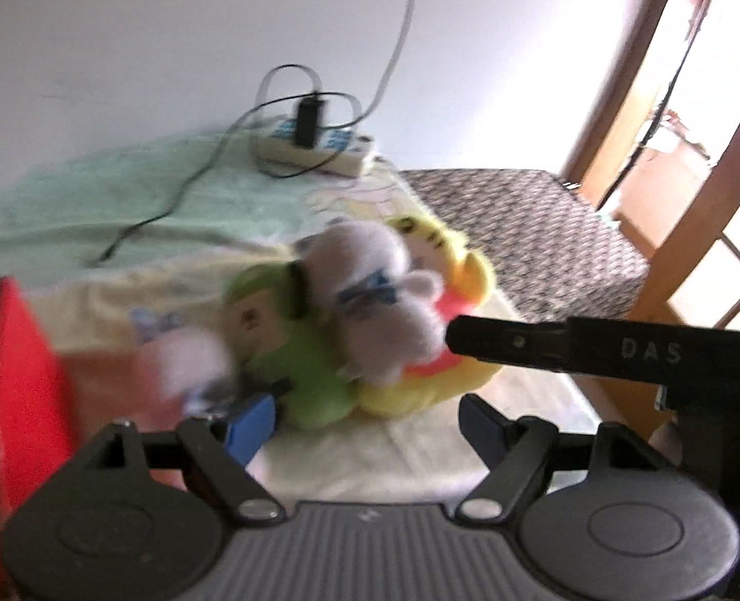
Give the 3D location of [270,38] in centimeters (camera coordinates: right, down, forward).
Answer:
(-15.3, -40.3, 46.9)

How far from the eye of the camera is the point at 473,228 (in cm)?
74.2

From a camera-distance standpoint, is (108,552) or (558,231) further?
(558,231)

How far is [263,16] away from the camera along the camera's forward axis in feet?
1.425

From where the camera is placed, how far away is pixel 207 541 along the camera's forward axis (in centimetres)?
4.6

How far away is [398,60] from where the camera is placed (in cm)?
60.5

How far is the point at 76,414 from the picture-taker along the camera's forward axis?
0.225m

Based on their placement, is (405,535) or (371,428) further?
(371,428)

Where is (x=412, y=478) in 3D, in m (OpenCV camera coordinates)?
(0.032, 0.133, 0.261)

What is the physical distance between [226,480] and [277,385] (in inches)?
6.82

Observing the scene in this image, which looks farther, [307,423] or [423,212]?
[423,212]

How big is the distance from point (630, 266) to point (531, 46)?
0.622m

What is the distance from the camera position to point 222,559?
4.2cm

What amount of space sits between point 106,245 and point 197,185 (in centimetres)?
14.8

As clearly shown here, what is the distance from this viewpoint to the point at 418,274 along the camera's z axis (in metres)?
0.272

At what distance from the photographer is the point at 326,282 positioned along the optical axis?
0.812 ft

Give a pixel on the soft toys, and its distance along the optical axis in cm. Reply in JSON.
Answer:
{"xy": [361, 324], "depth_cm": 24.9}

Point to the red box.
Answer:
[8, 375]

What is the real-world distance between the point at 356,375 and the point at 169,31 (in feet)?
1.728
